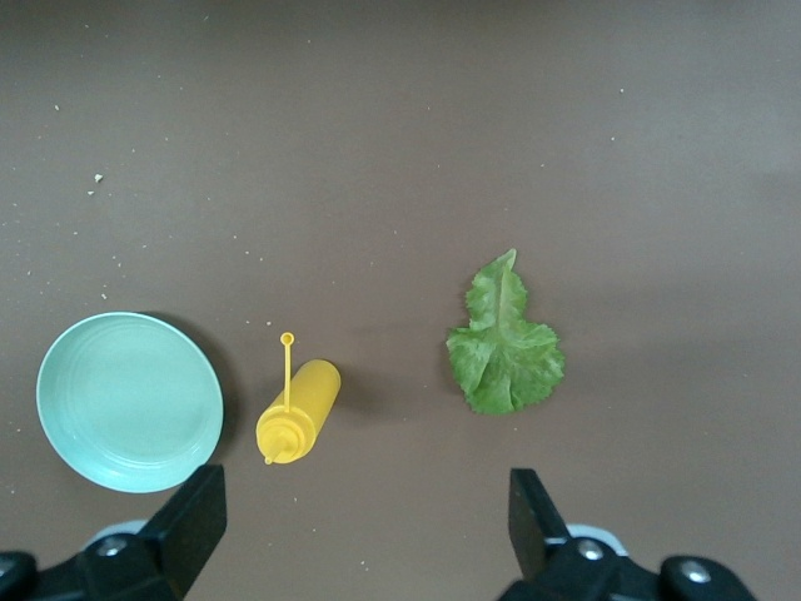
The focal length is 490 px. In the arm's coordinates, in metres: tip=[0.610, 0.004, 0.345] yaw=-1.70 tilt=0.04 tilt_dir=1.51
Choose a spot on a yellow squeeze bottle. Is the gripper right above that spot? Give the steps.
Yellow squeeze bottle: pixel (290, 425)
Spot straight below the gripper: (403, 320)
Offset right in the image ≈ -0.081 m
Offset up in the image ≈ -0.057 m
Image right, in the arm's axes = (cos(yaw), sin(yaw)) = (cos(-1.70), sin(-1.70)) = (-0.129, -0.992)
Image up, in the arm's axes = (-sin(yaw), cos(yaw)) = (0.992, -0.129)
Move = offset right × image right + offset up × image up = -0.081 × (-0.129, -0.992) + (-0.057) × (0.992, -0.129) = (-0.046, 0.088) m
New position = tip + move = (0.610, 0.004) + (-0.046, 0.088) = (0.564, 0.092) m
Distance to move = √((-0.046)² + 0.088²) = 0.099 m
Lined up (within 0.02 m)? 0.099 ≥ 0.02, so no
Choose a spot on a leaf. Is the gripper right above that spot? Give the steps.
Leaf: pixel (507, 362)
Spot straight below the gripper: (403, 320)
Offset right in the image ≈ 0.108 m
Offset up in the image ≈ -0.044 m
Image right, in the arm's axes = (cos(yaw), sin(yaw)) = (cos(-1.70), sin(-1.70)) = (-0.129, -0.992)
Image up, in the arm's axes = (-sin(yaw), cos(yaw)) = (0.992, -0.129)
Move = offset right × image right + offset up × image up = 0.108 × (-0.129, -0.992) + (-0.044) × (0.992, -0.129) = (-0.058, -0.101) m
New position = tip + move = (0.610, 0.004) + (-0.058, -0.101) = (0.552, -0.097) m
Distance to move = √((-0.058)² + (-0.101)²) = 0.116 m
Lined up (within 0.02 m)? 0.116 ≥ 0.02, so no
